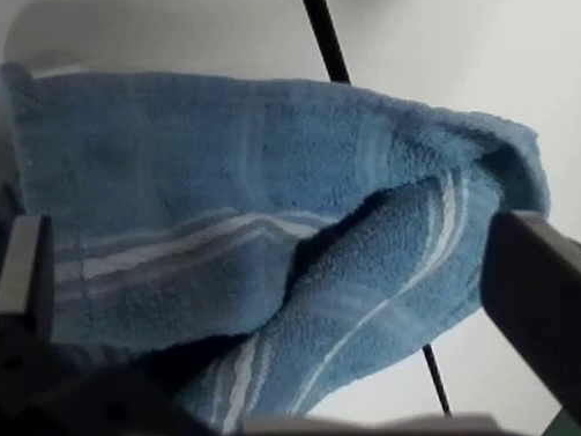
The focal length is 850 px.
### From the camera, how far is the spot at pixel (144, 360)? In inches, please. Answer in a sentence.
Measured from the camera, the spot at pixel (144, 360) is 9.5 inches away.

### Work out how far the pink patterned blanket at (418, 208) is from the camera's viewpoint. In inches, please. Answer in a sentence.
I don't see the pink patterned blanket anywhere in the frame.

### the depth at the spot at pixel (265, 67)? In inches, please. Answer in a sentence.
From the look of it, the spot at pixel (265, 67) is 11.4 inches from the camera.

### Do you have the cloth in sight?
Yes

